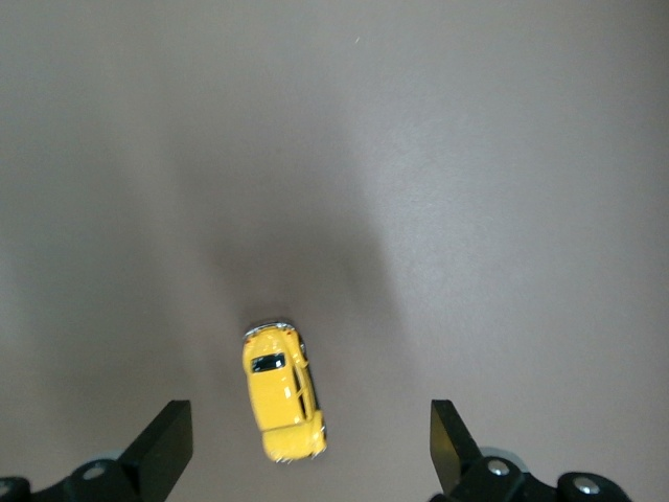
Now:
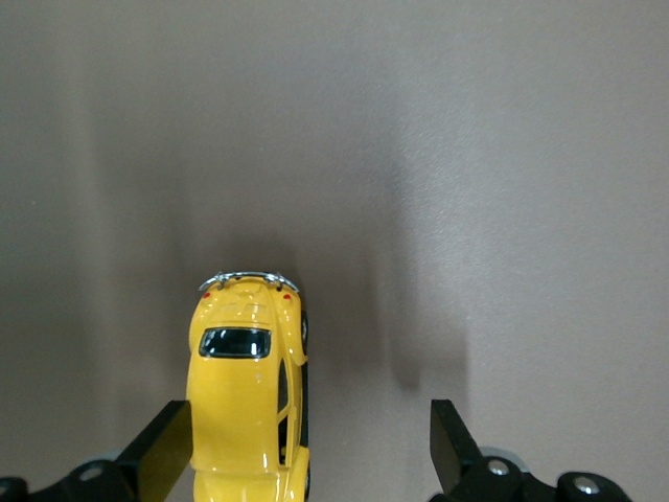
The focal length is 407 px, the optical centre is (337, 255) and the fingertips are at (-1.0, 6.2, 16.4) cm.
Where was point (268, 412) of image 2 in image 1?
[291, 394]
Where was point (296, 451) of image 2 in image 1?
[313, 412]
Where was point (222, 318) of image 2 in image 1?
[258, 352]
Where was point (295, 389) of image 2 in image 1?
[304, 379]
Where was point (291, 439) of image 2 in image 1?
[308, 405]
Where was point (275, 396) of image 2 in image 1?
[293, 385]
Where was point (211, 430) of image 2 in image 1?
[265, 408]
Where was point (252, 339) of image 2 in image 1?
[275, 359]
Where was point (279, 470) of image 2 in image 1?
[305, 422]
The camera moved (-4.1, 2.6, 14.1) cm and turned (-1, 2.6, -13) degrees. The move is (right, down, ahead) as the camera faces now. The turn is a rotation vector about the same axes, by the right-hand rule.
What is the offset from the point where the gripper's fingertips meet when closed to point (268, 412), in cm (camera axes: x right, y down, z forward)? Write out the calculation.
In image 1: (291, 394)
Lens distortion: small
Without the rotation = (291, 394) rotated by (1, -2.6, 13) degrees = (243, 371)
Disparity in y = 371 - 412 = -41 px
Pixels from centre = 371 - 255 = 116 px
Depth = (focal length × move down - pixels from centre × move ahead) / disparity = (407 × 2.6 - 116 × 14.1) / (-41) = (1058.2 - 1635.6) / (-41) = -577.4 / (-41) = 14.1 cm
Right of the camera = (x - centre x) × depth / focal length = (268 - 337) × 14.1 / 407 = -2.4 cm
Down from the camera = (y - centre y) × depth / focal length = (412 - 255) × 14.1 / 407 = 5.4 cm
From the fingertips = (right, down, depth) - fingertips = (-2.4, 5.4, 14.1) - (-1.0, 6.2, 16.4) = (-1.4, -0.8, -2.3) cm
Between the fingers? yes
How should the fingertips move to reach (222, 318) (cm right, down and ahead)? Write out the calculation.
In image 1: (258, 352)
Lens distortion: small
Without the rotation = (258, 352) rotated by (1, -2.6, 13) degrees = (220, 323)
Disparity in y = 323 - 318 = 5 px, too small to triangulate
Estimated depth ≈ 15.1 cm
Right of the camera = (x - centre x) × depth / focal length = (222 - 337) × 15.1 / 407 = -4.3 cm
Down from the camera = (y - centre y) × depth / focal length = (318 - 255) × 15.1 / 407 = 2.3 cm
From the fingertips = (right, down, depth) - fingertips = (-4.3, 2.3, 15.1) - (-1.0, 6.2, 16.4) = (-3.3, -3.9, -1.3) cm
Between the fingers? no
